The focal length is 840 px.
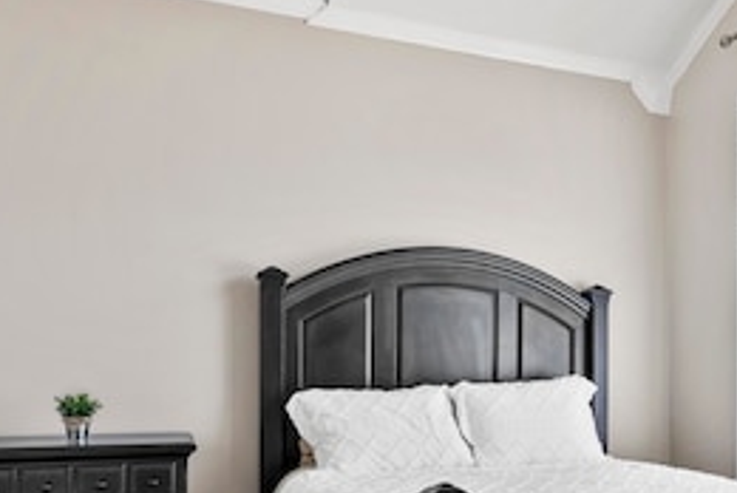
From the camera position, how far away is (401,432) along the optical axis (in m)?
3.53

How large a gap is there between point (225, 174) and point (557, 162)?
5.61 feet

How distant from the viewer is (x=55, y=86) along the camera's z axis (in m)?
3.95

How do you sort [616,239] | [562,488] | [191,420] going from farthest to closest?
[616,239] → [191,420] → [562,488]

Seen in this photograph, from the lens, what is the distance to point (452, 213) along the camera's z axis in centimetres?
433

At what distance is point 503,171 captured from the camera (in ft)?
14.6

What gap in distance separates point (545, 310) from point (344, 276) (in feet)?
3.49

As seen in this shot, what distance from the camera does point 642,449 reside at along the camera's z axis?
4377mm

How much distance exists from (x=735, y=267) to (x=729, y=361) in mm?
478

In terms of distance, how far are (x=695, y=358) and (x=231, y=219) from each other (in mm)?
2470

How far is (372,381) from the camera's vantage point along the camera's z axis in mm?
3977

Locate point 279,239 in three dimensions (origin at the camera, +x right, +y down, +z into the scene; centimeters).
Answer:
(-38, -1, 409)

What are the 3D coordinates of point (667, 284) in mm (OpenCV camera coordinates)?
(1707, 211, 4561)

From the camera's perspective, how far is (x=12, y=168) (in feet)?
12.7

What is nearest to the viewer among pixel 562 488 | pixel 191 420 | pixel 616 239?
pixel 562 488

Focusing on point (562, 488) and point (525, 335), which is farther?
point (525, 335)

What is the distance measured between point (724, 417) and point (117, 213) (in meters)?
3.02

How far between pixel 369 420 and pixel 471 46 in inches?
81.0

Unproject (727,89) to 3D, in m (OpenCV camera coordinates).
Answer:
(1.85, -0.81, 4.17)

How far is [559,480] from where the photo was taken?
2.95 metres

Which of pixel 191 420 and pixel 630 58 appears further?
pixel 630 58

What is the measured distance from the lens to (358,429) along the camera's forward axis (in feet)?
11.5
